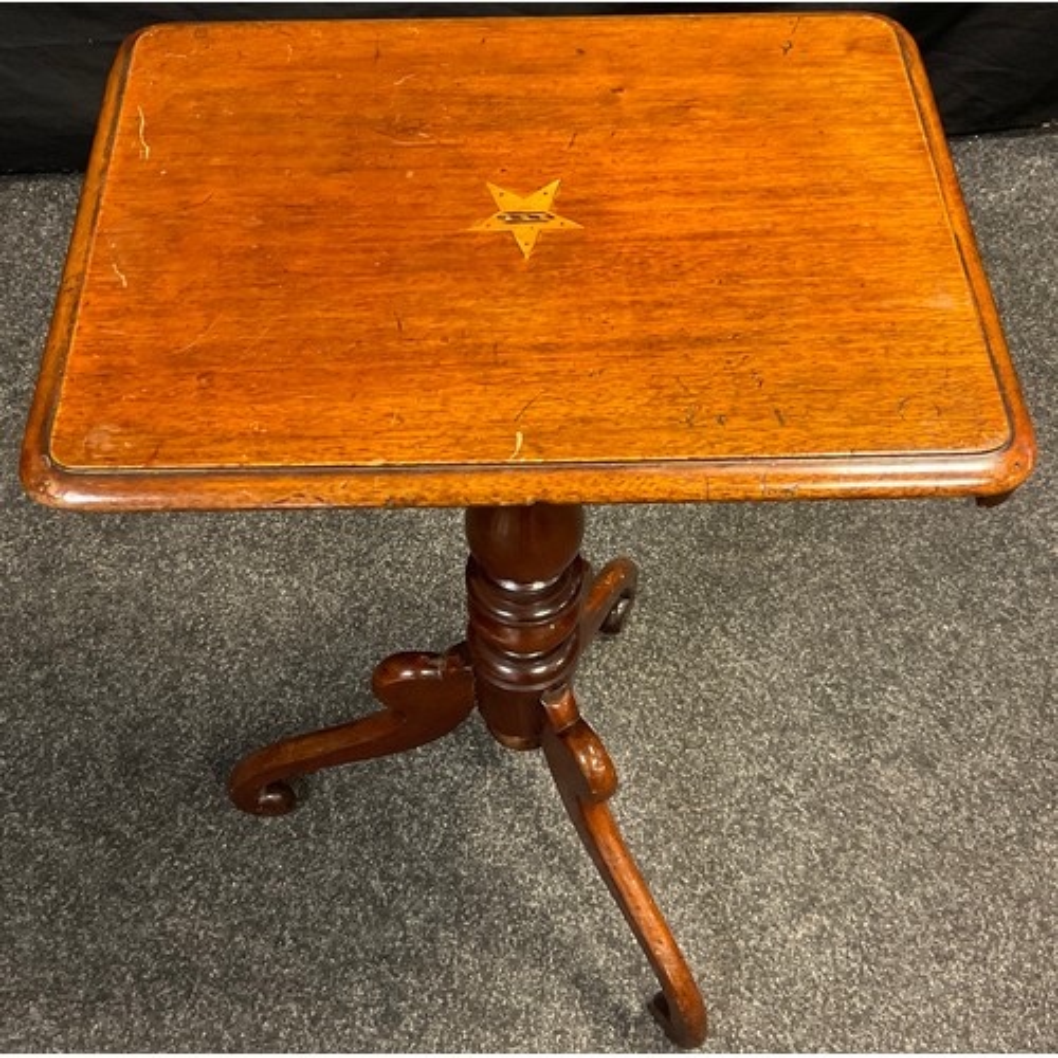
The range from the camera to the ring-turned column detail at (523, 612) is 140.1 cm.
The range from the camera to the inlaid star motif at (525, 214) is 122.3 cm.
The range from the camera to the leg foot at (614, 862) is 147.9 cm.
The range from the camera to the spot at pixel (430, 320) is 117.7 cm.
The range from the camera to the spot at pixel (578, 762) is 143.3 cm.
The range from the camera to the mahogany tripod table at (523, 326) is 117.3 cm.
